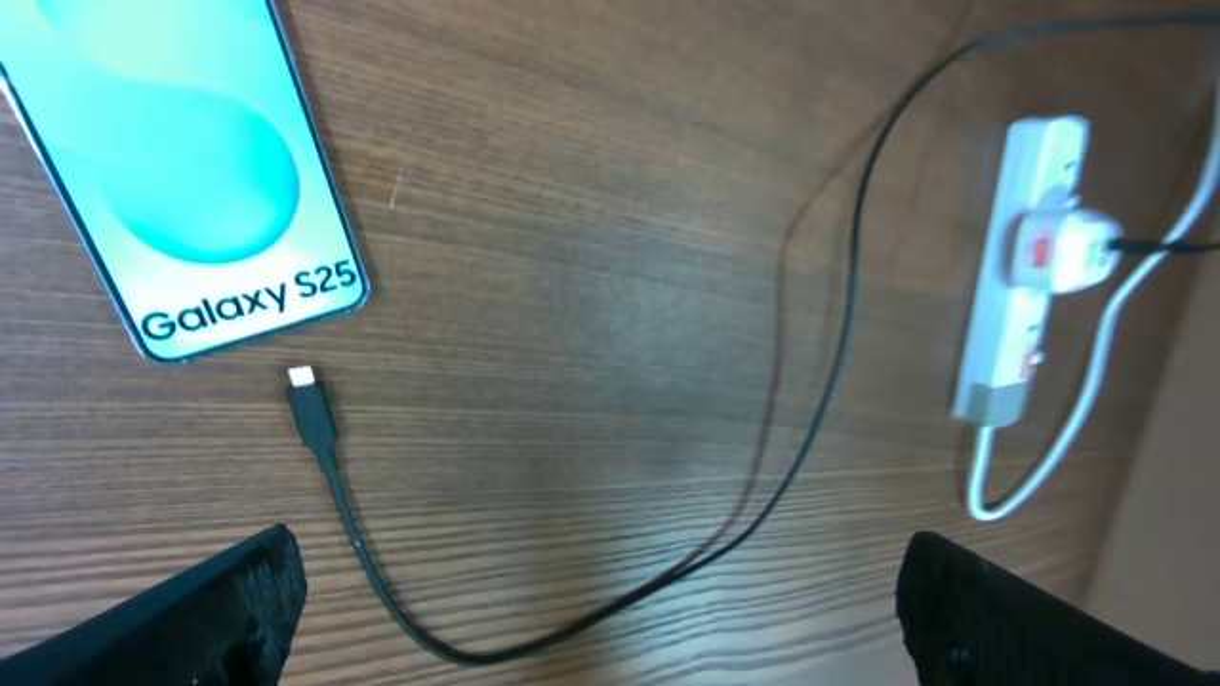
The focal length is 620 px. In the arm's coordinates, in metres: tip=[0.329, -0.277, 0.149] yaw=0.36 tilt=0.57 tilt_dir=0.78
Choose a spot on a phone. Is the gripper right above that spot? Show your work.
Phone: at (155, 88)
Where the gripper would land: (388, 347)
Offset right in the image ≈ -0.060 m
Offset up in the image ≈ 0.085 m
Image right, in the arm's axes = (cos(yaw), sin(yaw)) = (cos(0.36), sin(0.36)) = (0.936, 0.352)
Image up, in the arm's axes = (-sin(yaw), cos(yaw)) = (-0.352, 0.936)
Move = offset right · image right + offset up · image up = -0.060 · (0.936, 0.352) + 0.085 · (-0.352, 0.936) = (-0.086, 0.058) m
Goal = tip + move = (0.329, -0.277) + (-0.086, 0.058) = (0.243, -0.219) m
Distance to move = √((-0.086)² + 0.058²) = 0.104 m
Lined up (within 0.02 m)? 0.104 ≥ 0.02, so no
